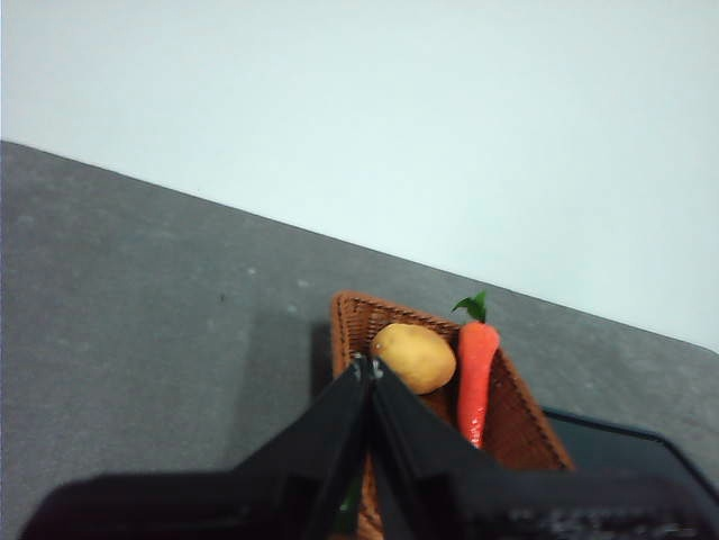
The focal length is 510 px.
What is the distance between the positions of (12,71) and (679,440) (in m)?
0.963

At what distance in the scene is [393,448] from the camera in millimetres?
88

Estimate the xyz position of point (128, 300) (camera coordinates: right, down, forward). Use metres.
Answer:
(-0.218, 0.027, 0.468)

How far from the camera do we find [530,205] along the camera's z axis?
2.816 ft

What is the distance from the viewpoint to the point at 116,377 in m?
0.378

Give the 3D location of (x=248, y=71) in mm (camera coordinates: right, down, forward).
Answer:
(-160, -268, 688)

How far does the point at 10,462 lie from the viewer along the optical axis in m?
0.290

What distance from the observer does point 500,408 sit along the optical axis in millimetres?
475

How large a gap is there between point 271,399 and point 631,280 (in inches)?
31.84

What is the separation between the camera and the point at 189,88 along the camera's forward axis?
685 millimetres

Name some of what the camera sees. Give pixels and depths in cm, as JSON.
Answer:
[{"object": "wicker basket", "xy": [519, 429], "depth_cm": 44.4}]

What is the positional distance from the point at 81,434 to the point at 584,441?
487 millimetres

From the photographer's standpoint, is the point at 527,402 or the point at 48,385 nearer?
the point at 48,385

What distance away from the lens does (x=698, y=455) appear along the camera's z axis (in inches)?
25.20

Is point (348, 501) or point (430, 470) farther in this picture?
point (348, 501)

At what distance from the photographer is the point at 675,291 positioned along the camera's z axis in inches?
39.76

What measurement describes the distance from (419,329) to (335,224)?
372 millimetres

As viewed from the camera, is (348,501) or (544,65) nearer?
(348,501)
